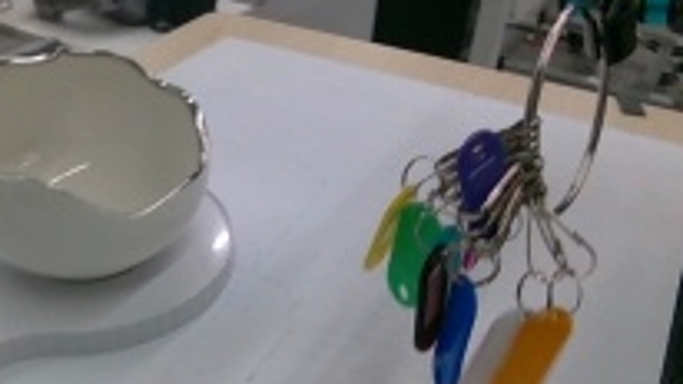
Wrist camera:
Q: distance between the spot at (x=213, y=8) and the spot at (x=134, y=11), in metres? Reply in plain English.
A string stretched from the spot at (x=213, y=8) to the spot at (x=134, y=11) would measure 0.93 meters.
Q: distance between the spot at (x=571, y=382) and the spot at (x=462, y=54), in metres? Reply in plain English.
A string stretched from the spot at (x=571, y=382) to the spot at (x=462, y=54) would measure 2.06 meters.
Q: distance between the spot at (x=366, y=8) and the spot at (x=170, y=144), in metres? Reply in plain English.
A string stretched from the spot at (x=366, y=8) to the spot at (x=170, y=144) would measure 2.64 meters.
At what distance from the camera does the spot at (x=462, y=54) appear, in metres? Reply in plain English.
The z-distance from the camera to the spot at (x=462, y=54) is 2.35 meters.
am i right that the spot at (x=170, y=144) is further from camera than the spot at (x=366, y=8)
No
